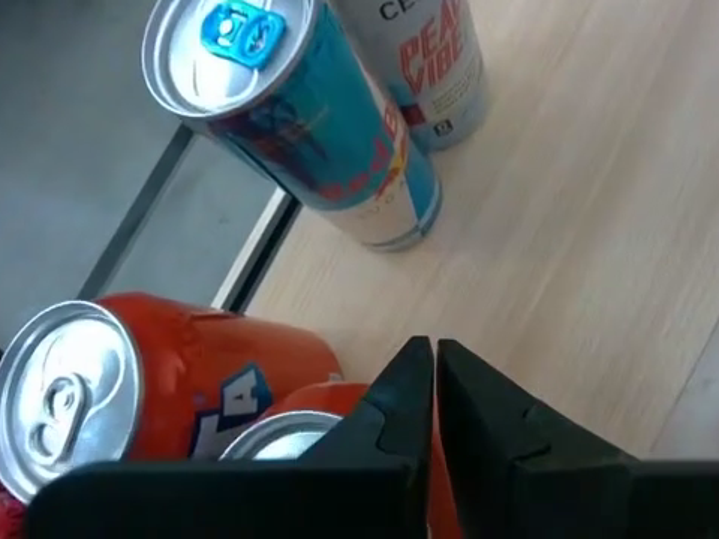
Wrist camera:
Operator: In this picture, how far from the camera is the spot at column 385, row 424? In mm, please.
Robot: About 65 mm.
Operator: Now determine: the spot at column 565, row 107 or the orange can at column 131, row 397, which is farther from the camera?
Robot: The spot at column 565, row 107.
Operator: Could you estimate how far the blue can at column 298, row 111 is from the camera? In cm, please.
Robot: About 12.5 cm.
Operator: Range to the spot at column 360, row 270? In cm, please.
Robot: About 24.3 cm.
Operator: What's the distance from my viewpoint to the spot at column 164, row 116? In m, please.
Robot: About 1.579 m.
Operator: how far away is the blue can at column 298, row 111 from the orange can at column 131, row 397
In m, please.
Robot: About 0.084 m.
